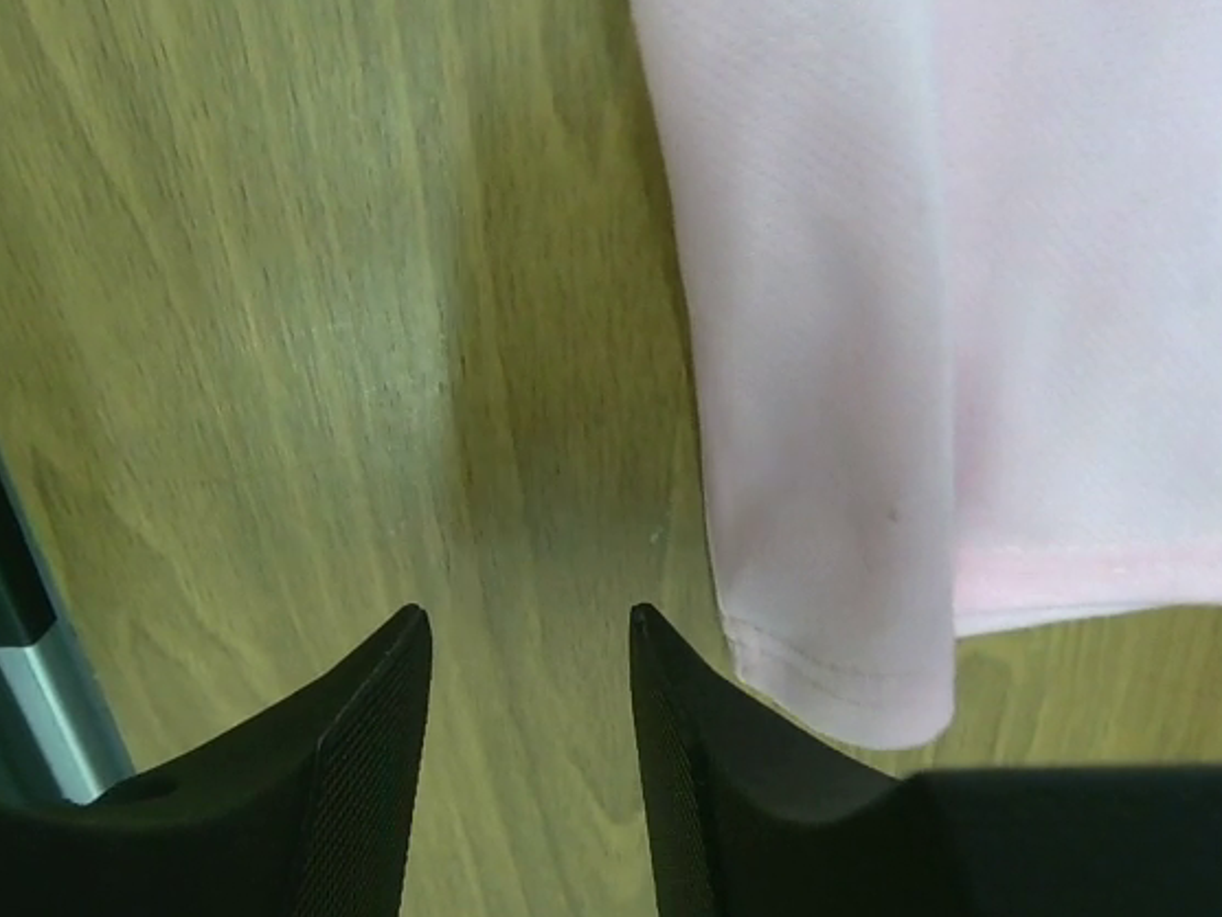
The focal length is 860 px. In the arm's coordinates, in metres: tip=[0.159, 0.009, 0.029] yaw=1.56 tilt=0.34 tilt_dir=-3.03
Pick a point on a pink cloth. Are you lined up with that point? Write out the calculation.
Pink cloth: pixel (964, 196)
Going straight down, the gripper lands at: (531, 555)
Gap right in the image ≈ 0.067 m
Gap up in the image ≈ 0.067 m
Image right, in the arm's axes = (cos(yaw), sin(yaw)) = (cos(1.56), sin(1.56)) = (0.011, 1.000)
Image up, in the arm's axes = (-sin(yaw), cos(yaw)) = (-1.000, 0.011)
Move = gap right · image right + gap up · image up = 0.067 · (0.011, 1.000) + 0.067 · (-1.000, 0.011) = (-0.066, 0.068) m
Target = tip + move = (0.159, 0.009) + (-0.066, 0.068) = (0.093, 0.077) m
Length of the move = √((-0.066)² + 0.068²) = 0.095 m
Lined up (within 0.02 m)? 0.095 ≥ 0.02, so no
